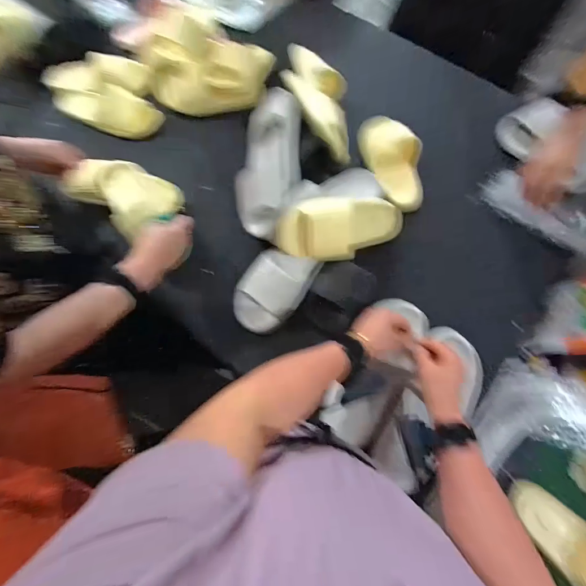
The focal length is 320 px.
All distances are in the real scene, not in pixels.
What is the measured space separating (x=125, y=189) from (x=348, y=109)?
0.800m

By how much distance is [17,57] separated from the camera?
0.736m

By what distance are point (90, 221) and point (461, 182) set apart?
0.910m

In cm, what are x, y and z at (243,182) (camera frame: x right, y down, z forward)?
(-10.5, -23.4, 65.8)

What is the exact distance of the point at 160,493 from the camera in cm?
20.6

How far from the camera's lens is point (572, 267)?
0.677 meters

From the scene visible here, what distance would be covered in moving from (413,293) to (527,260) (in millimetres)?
351

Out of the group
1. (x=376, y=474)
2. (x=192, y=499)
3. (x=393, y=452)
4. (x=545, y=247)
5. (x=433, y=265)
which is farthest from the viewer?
(x=433, y=265)

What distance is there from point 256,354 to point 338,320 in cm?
16.8

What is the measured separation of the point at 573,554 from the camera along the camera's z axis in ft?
1.890

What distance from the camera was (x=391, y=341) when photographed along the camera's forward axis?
0.524m

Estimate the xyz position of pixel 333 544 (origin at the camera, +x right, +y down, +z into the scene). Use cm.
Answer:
(2.7, 17.0, 21.7)

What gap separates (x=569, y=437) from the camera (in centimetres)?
66.0

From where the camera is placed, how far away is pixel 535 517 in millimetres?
601

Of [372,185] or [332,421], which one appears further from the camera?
[372,185]

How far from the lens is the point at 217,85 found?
726 millimetres

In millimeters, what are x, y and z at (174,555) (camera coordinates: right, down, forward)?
(-63, 138, 166)

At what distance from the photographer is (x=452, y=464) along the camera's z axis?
425mm

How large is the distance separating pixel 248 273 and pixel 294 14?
944mm

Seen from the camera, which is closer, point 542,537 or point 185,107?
point 542,537

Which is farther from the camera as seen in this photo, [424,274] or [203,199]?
[424,274]

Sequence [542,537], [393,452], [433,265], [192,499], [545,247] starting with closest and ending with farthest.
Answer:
[192,499] < [393,452] < [542,537] < [545,247] < [433,265]

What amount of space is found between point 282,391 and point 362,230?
34.7 centimetres
